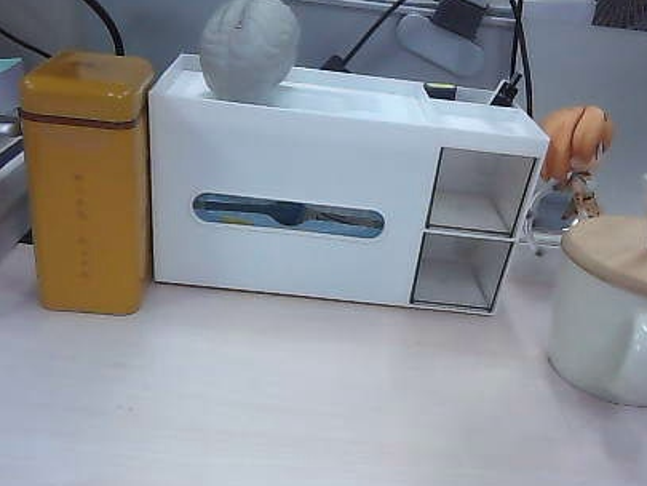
Question: Determine the length of the white organiser box. Measure in millimetres. Tell me briefly.
Answer: About 231mm.

Question: Tell me how wide the white organiser box is. Measure in millimetres. Tell me briefly.
Answer: 155mm, roughly.

Question: Range to the white organiser box in millimetres? Tell me briefly.
Answer: Roughly 442mm.

